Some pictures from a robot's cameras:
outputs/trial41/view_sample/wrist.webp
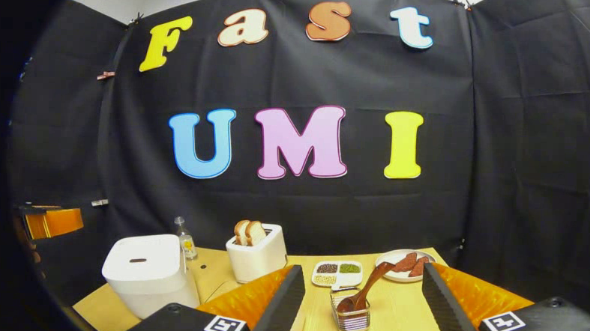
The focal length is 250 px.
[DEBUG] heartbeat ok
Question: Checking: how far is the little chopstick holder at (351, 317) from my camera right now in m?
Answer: 0.389m

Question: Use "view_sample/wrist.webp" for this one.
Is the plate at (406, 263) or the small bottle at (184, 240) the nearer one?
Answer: the plate

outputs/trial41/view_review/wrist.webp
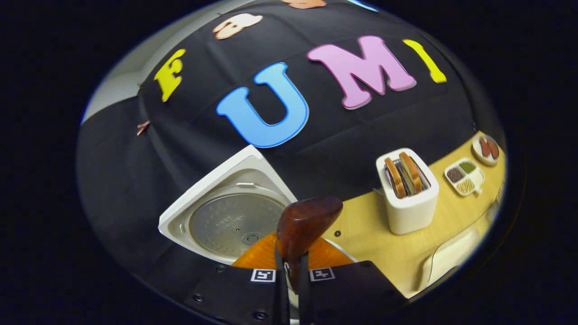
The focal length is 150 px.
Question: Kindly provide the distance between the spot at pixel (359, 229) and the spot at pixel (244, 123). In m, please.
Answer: 0.549m

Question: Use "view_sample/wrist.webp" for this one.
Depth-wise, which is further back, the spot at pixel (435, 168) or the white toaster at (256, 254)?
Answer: the spot at pixel (435, 168)

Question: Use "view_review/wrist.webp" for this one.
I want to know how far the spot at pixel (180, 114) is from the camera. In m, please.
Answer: 0.446m

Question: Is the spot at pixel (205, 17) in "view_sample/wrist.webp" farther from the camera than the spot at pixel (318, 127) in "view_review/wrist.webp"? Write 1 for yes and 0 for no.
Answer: 1

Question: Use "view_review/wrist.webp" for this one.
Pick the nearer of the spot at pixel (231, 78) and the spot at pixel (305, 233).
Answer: the spot at pixel (305, 233)

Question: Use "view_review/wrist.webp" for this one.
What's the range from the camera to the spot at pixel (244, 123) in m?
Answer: 0.468m

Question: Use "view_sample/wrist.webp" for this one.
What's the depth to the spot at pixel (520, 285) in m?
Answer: 0.496m

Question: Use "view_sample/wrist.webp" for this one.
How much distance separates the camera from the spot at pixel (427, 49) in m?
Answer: 0.838m

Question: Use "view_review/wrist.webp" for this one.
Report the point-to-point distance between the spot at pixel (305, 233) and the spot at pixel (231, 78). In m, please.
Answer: 0.527m

